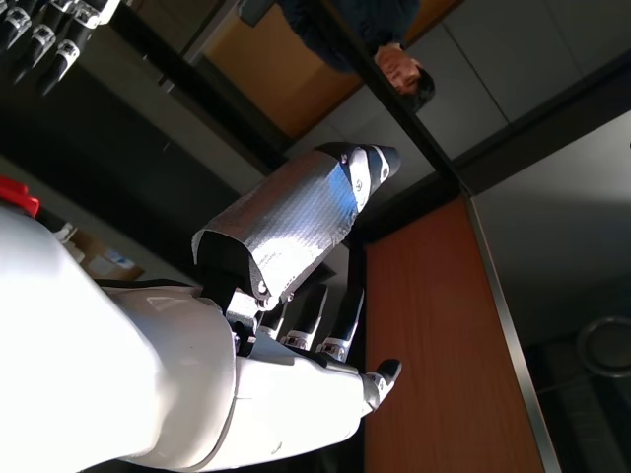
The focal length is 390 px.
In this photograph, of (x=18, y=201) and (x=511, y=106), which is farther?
(x=511, y=106)

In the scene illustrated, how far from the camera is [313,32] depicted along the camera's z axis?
1.54 m

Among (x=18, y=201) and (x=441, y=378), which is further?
(x=18, y=201)

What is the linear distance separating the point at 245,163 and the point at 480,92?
136.5cm

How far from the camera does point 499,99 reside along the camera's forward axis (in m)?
2.07

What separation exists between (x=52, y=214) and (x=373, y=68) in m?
2.94

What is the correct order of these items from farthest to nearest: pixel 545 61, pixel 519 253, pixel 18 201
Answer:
pixel 519 253
pixel 545 61
pixel 18 201

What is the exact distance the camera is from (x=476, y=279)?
64.4cm

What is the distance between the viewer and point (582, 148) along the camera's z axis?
1.87 metres

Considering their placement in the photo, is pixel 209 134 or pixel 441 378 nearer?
pixel 441 378

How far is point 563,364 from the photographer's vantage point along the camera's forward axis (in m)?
2.86

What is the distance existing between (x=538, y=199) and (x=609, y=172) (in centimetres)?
33.5

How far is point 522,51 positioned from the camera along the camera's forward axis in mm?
1902

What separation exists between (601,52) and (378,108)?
110.8 cm

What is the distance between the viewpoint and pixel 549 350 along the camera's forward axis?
9.771ft

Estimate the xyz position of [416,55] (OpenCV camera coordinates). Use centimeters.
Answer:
(50.8, -94.6, 198.8)

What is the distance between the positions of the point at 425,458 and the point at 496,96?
2024 millimetres

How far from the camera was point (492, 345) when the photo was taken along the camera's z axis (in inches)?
21.80

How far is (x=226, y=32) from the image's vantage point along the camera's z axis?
2234 millimetres

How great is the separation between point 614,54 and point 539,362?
2194 mm

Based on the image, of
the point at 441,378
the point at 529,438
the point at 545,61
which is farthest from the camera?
the point at 545,61

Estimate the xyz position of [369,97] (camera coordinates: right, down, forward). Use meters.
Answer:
(0.293, -0.814, 2.221)

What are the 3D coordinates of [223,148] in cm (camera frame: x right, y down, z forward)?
(-55.0, -52.4, 224.2)
